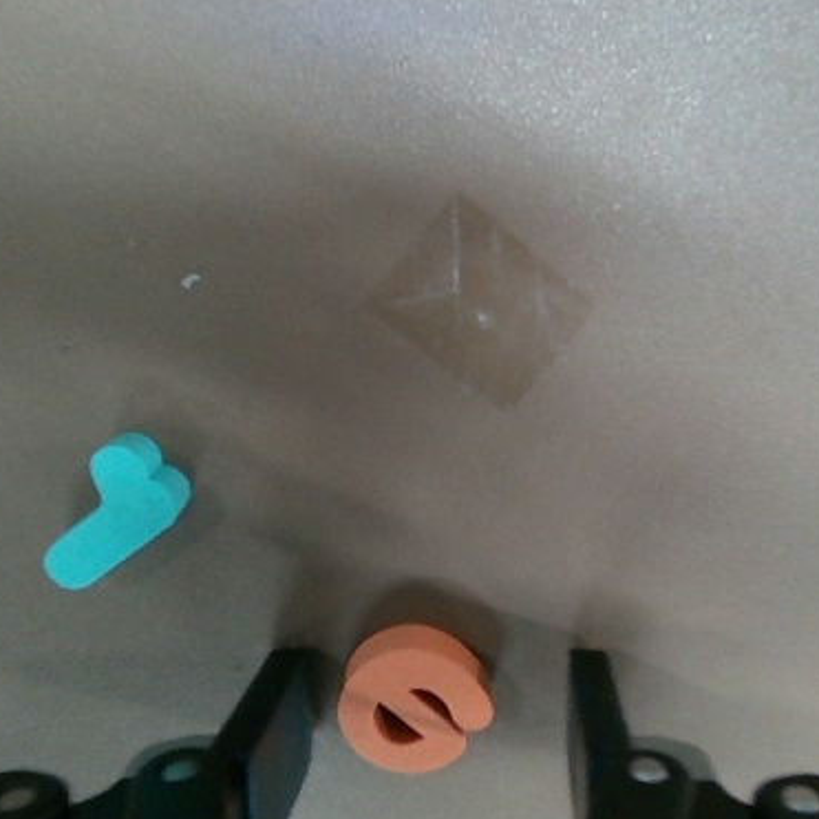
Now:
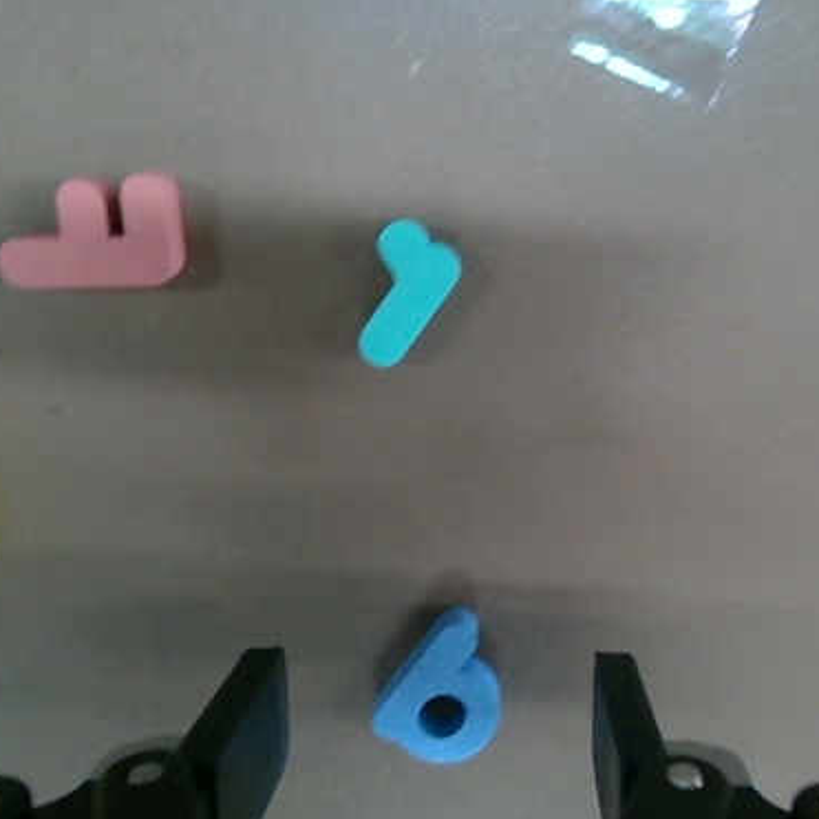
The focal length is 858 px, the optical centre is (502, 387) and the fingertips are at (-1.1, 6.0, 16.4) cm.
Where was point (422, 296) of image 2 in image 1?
[130, 527]
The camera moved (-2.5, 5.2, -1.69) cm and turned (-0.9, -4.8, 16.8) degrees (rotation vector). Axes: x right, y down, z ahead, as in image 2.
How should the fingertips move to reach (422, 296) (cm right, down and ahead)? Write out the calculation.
Same point in image 1: (130, 527)
Lens distortion: small
Without the rotation = (130, 527) rotated by (0.9, 4.8, -16.8) degrees = (264, 597)
Disparity in y = 597 - 296 = 301 px
Pixels from centre = 597 - 387 = 210 px
Depth = (focal length · move down - pixels from centre · move ahead) / disparity = (858 · 5.2 - 210 · (-1.69)) / 301 = (4461.6 - (-354.9)) / 301 = 4816.5 / 301 = 16.0 cm
Right of the camera = (x - centre x) · depth / focal length = (422 - 502) · 16.0 / 858 = -1.5 cm
Down from the camera = (y - centre y) · depth / focal length = (296 - 387) · 16.0 / 858 = -1.7 cm
From the fingertips = (right, down, depth) - fingertips = (-1.5, -1.7, 16.0) - (-1.1, 6.0, 16.4) = (-0.4, -7.7, -0.4) cm
Would the fingertips close on that exact spot? no
